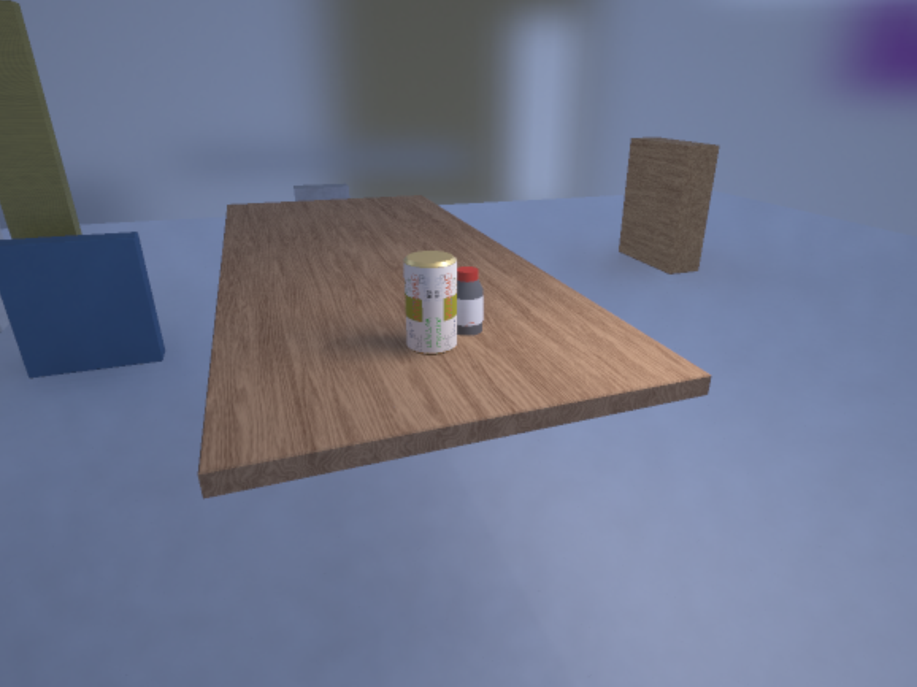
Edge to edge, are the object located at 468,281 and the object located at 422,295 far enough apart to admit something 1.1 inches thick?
no
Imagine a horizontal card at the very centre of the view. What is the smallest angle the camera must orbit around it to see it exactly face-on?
about 66 degrees
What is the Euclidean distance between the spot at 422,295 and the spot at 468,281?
about 3.6 inches
